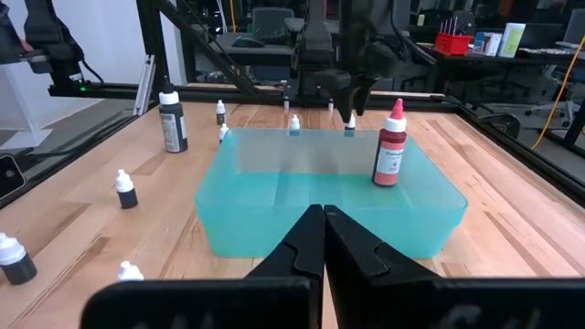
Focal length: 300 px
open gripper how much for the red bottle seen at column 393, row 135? I'd estimate 1.3in.
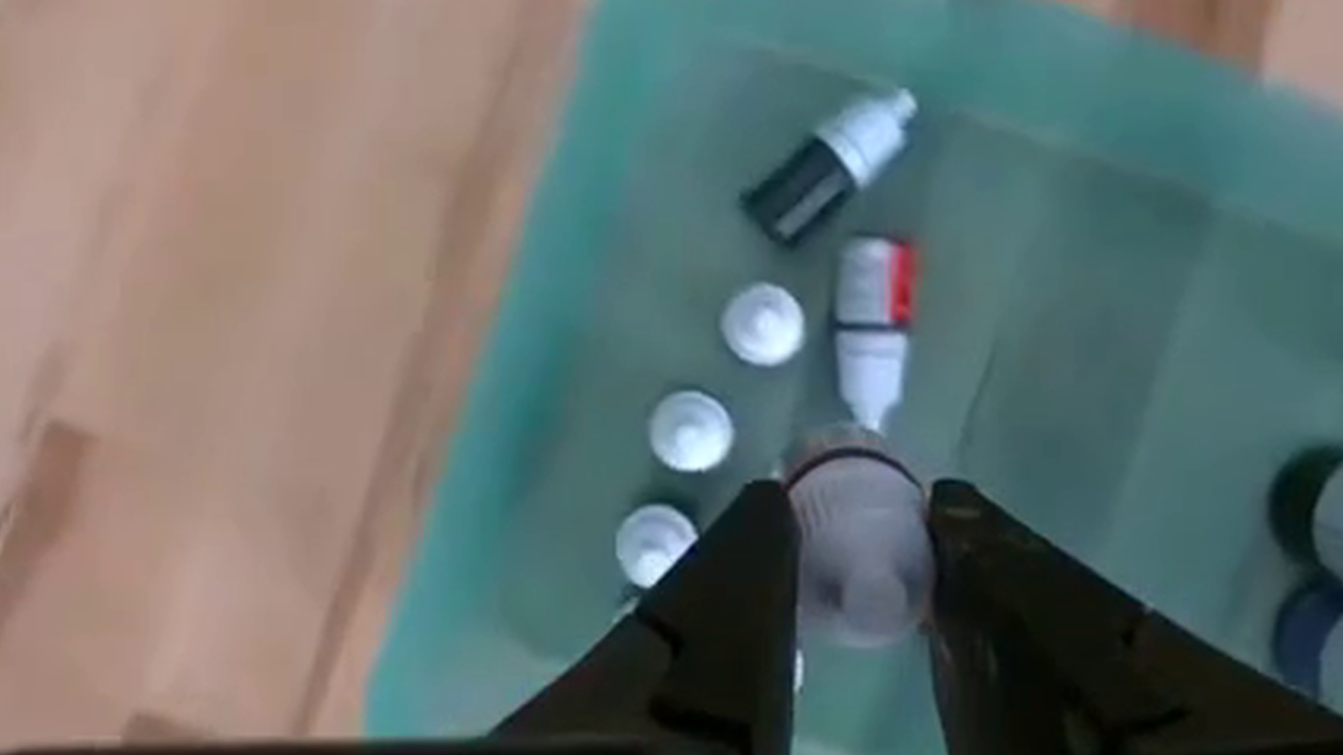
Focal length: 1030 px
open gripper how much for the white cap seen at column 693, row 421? I'd estimate 0.7in.
